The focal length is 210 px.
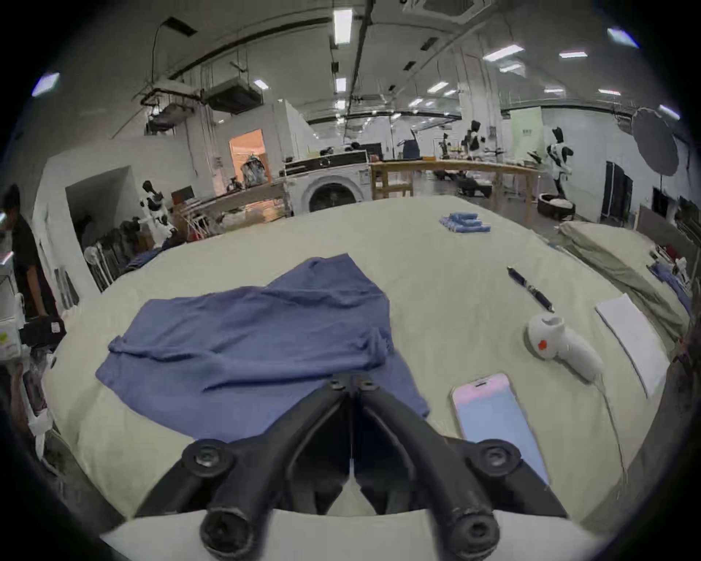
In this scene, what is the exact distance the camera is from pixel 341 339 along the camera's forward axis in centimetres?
26.7

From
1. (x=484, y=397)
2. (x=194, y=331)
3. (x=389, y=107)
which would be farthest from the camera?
(x=389, y=107)

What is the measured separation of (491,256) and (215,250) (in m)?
0.936

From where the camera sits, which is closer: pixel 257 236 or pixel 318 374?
pixel 318 374

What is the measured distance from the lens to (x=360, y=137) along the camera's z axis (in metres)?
6.602

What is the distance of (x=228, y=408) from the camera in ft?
0.640

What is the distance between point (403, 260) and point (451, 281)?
0.396ft

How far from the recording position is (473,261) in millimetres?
394

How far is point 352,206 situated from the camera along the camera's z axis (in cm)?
93.9

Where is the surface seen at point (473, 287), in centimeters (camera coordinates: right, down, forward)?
(21.6, 1.2, 32.4)

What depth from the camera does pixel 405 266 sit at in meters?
0.415

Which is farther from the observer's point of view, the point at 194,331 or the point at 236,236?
the point at 236,236

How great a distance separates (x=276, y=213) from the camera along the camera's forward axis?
1.799 meters

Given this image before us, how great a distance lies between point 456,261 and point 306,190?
1266mm

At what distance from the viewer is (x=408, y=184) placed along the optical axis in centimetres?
230.6

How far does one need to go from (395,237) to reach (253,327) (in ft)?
1.368

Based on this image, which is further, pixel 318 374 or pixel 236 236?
pixel 236 236

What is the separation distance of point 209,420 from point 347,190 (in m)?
1.513

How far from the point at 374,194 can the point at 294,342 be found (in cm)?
138.9

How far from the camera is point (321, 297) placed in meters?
0.334

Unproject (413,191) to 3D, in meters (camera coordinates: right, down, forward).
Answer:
(0.790, -1.127, 2.388)

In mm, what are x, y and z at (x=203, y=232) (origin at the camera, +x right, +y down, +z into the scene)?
(-3221, -1050, 3748)

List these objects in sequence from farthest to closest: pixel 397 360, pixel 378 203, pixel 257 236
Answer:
pixel 378 203 > pixel 257 236 > pixel 397 360
